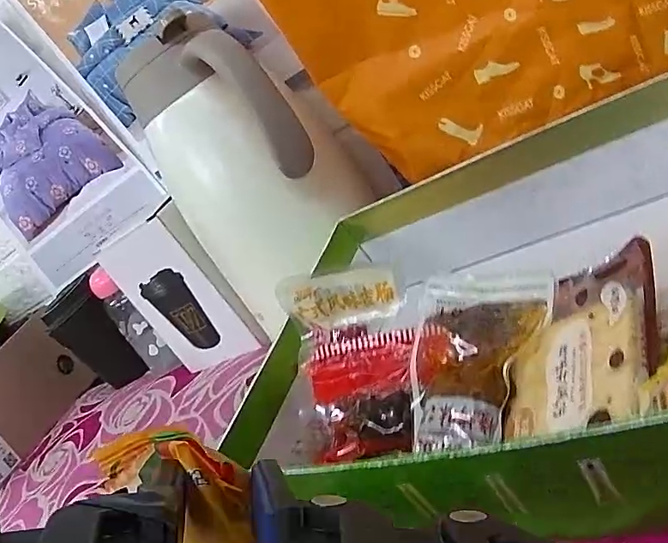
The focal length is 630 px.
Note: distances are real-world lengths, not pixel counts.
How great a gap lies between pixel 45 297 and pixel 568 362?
667mm

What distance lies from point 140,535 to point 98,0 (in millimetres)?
508

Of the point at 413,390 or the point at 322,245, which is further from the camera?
the point at 322,245

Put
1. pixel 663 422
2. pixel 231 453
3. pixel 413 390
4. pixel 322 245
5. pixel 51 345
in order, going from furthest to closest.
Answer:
pixel 51 345 > pixel 322 245 > pixel 231 453 > pixel 413 390 > pixel 663 422

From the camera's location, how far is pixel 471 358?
25.1 cm

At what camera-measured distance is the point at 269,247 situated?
17.07 inches

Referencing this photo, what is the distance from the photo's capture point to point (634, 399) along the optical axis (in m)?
0.188

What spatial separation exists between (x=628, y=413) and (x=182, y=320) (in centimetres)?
42.1

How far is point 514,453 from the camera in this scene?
0.188 metres

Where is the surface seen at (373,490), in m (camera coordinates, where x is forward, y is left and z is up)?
(0.232, -0.017, -0.081)

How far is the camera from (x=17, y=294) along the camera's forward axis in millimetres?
745

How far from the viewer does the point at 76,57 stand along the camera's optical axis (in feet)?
1.704

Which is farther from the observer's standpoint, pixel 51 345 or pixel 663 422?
pixel 51 345

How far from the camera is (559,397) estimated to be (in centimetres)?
21.2

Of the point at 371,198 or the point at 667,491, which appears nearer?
the point at 667,491

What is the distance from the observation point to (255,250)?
0.439 meters

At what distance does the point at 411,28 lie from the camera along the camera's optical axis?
35.9cm

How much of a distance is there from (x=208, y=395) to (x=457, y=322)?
0.932 feet

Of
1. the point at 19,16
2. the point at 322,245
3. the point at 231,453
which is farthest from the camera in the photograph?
the point at 19,16

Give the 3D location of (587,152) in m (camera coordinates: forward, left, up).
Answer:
(0.328, -0.140, 0.066)

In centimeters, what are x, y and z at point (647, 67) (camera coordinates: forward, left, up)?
(33.4, -19.0, 12.1)

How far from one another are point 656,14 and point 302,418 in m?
0.310

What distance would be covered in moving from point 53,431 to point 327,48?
0.533m
